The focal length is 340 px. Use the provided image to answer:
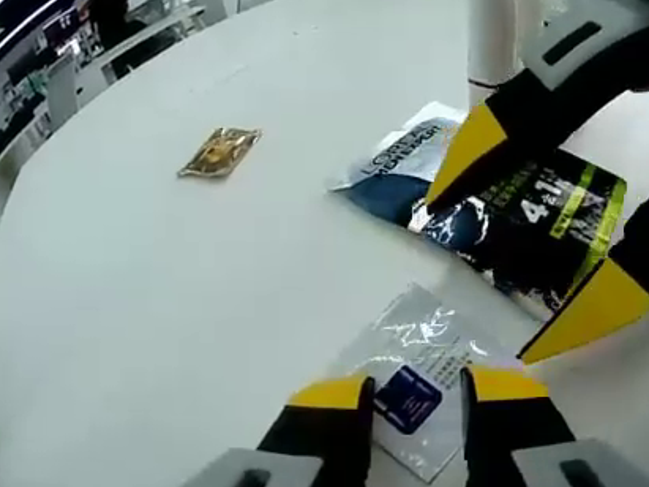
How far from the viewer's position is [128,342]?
177mm

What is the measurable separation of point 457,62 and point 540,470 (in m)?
0.351

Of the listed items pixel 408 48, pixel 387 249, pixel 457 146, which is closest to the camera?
pixel 457 146

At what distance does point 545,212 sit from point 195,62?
0.636 m

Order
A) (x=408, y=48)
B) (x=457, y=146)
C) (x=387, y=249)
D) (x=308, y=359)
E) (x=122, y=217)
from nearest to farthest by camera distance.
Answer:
(x=457, y=146)
(x=308, y=359)
(x=387, y=249)
(x=122, y=217)
(x=408, y=48)

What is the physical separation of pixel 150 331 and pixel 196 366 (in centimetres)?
4.5

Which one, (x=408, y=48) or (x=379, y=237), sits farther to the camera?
(x=408, y=48)

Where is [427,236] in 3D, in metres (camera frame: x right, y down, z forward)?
(0.052, -0.003, 0.162)

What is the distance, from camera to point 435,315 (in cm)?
14.0

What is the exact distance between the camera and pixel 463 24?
372 mm

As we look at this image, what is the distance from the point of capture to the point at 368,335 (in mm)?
143

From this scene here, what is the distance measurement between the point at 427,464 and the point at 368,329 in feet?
0.212

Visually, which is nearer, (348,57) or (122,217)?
(122,217)

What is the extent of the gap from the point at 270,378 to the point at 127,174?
287 mm

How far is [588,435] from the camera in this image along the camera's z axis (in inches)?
3.31

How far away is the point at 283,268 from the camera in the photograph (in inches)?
7.09

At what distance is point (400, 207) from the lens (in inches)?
6.98

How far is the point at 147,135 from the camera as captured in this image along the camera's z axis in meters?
0.366

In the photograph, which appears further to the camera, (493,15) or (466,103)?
(466,103)

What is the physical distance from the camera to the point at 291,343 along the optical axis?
0.496ft

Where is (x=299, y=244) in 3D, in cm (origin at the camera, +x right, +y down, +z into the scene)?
(-1.4, 0.1, 18.7)

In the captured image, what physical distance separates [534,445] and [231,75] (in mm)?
489

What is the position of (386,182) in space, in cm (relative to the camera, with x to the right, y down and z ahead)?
(3.6, -3.6, 19.3)
